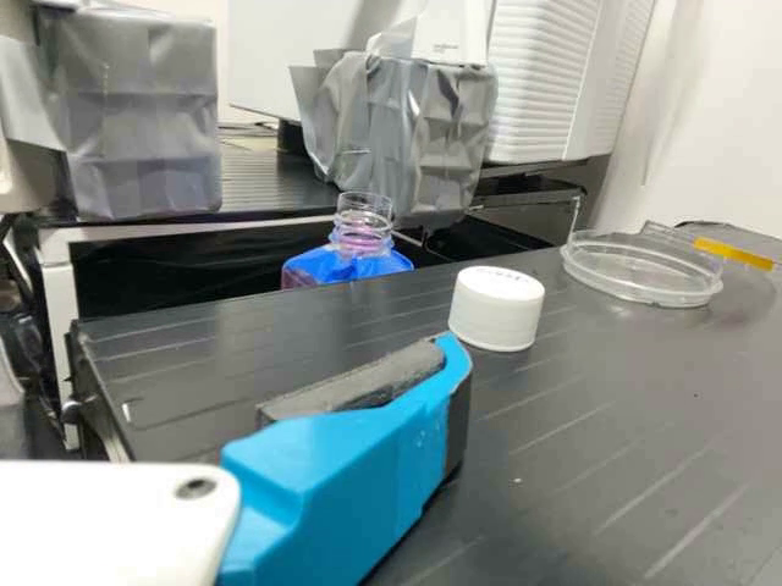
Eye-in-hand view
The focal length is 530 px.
[request] What's the grasp width for the cap? Answer in cm.
[reply] It measures about 3.9 centimeters.
[request] From the camera's point of view, which is nearer: the bottle or the cap?
[reply] The closer one is the cap.
